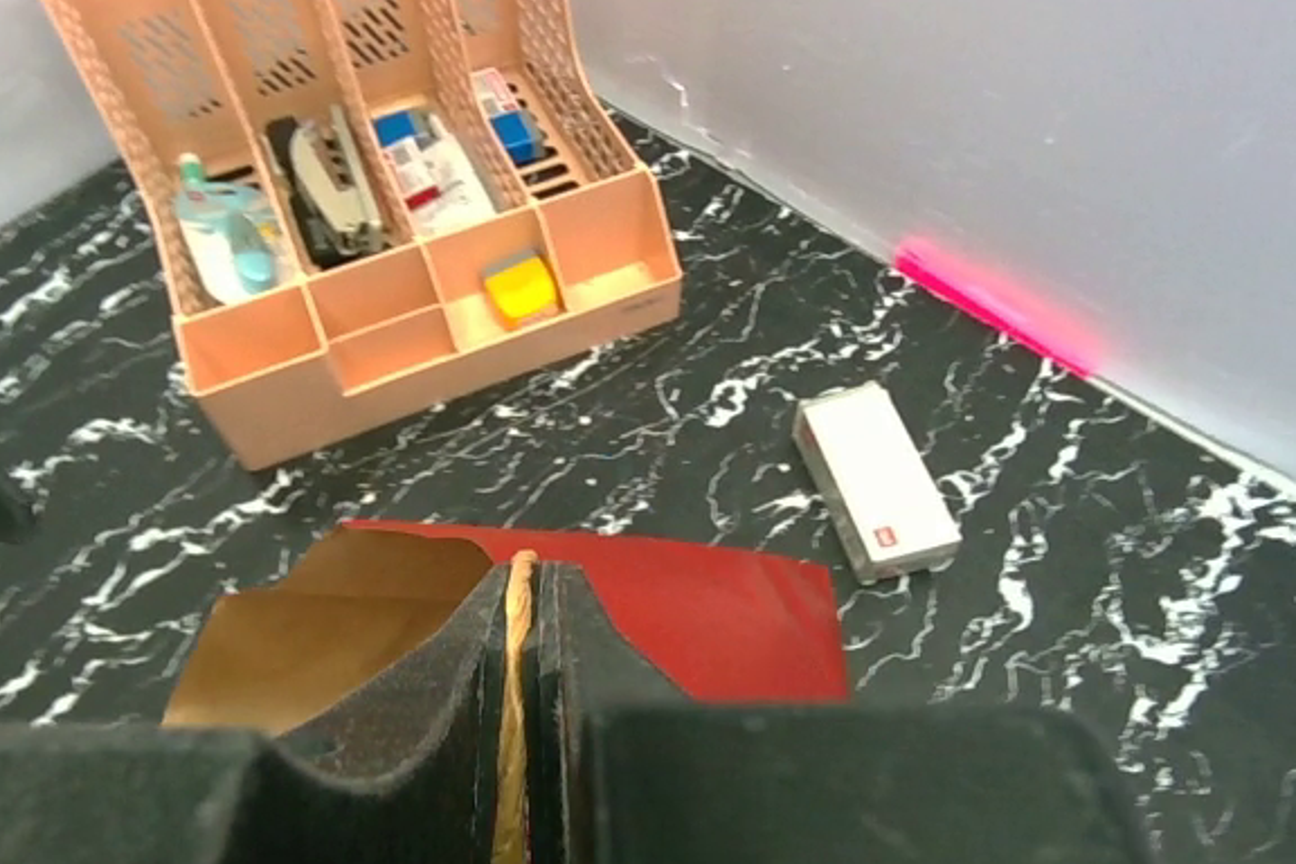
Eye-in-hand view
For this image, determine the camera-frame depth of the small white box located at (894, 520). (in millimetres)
512 millimetres
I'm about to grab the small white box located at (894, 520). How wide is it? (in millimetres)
62 millimetres
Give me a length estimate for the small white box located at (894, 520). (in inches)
4.7 inches
